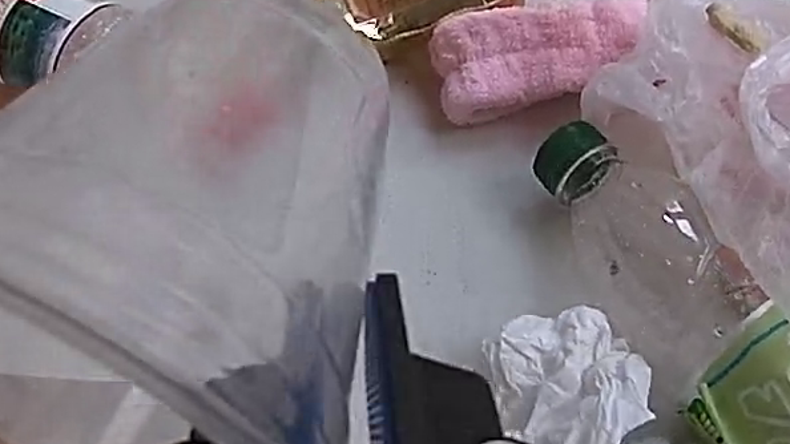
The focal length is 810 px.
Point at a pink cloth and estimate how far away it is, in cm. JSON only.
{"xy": [504, 57], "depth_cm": 35.1}
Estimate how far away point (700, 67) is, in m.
0.281
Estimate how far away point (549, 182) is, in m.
0.317
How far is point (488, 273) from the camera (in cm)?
32.4
